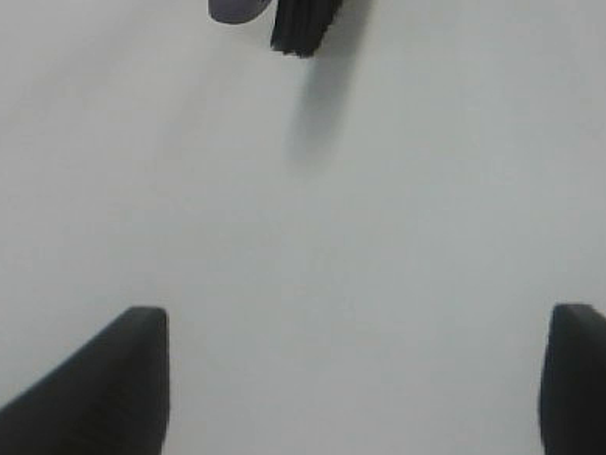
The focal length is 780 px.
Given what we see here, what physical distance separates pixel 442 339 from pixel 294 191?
0.433 ft

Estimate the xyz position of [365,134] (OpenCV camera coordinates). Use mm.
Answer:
(42, -63, 517)

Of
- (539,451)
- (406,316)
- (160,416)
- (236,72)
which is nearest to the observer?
(160,416)

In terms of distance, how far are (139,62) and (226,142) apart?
0.346 ft

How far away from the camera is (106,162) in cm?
50.1

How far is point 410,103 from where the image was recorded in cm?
53.7

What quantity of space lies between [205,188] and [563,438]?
391 millimetres

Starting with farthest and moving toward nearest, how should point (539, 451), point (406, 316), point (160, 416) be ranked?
1. point (406, 316)
2. point (539, 451)
3. point (160, 416)

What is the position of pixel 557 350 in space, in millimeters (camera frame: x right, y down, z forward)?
(37, 18, 113)

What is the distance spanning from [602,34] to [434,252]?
26.3 cm

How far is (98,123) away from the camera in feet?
1.715

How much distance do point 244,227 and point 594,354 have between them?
0.374 metres

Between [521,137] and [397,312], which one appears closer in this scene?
[397,312]

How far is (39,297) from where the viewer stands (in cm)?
43.8

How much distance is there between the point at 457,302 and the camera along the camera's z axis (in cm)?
43.3

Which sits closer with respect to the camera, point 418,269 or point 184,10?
point 418,269

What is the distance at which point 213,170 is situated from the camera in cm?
49.7

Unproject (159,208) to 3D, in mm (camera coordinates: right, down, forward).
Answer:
(-86, -12, 476)

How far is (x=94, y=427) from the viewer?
9.0 centimetres

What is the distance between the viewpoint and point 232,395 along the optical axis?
401 millimetres

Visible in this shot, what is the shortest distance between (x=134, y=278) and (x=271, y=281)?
7.6cm

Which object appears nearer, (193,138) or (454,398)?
(454,398)

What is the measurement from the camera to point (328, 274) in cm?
44.5
